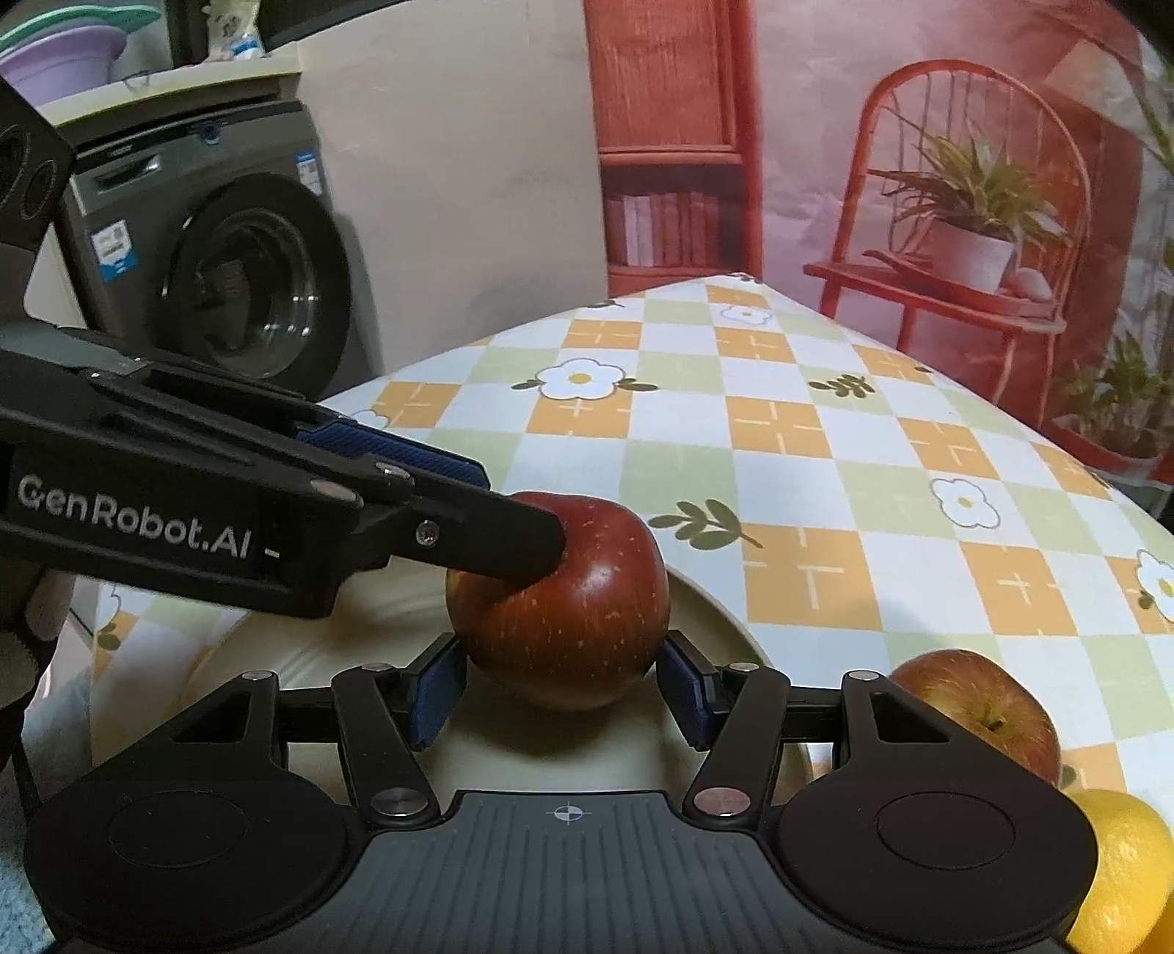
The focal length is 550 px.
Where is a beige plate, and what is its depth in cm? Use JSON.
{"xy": [495, 743], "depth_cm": 16.1}
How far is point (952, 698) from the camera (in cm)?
10.0
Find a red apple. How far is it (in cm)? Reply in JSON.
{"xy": [569, 641], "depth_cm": 12.0}
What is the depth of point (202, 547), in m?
0.06
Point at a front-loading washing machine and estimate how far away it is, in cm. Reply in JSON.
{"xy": [202, 243], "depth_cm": 68.0}
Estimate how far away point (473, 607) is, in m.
0.13
